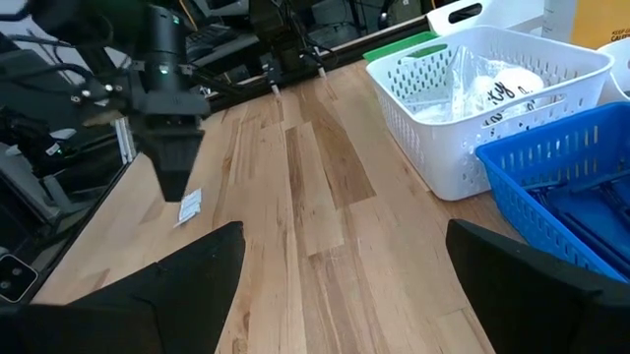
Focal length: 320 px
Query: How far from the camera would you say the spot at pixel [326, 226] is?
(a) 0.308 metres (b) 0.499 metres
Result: (a)
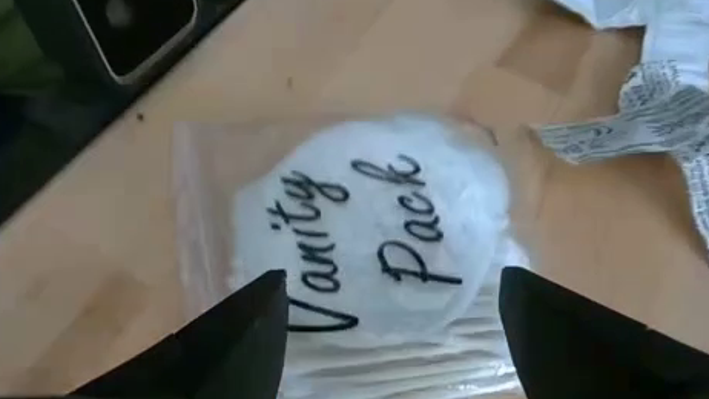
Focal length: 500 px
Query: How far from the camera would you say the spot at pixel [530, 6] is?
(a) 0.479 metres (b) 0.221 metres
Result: (b)
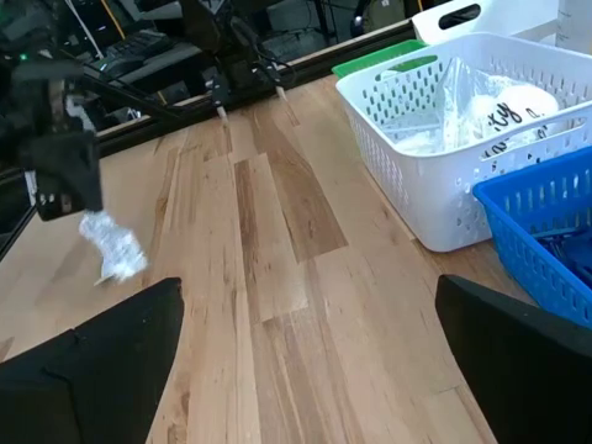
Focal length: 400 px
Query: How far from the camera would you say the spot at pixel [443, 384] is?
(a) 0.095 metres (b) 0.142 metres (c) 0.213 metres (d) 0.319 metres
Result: (c)
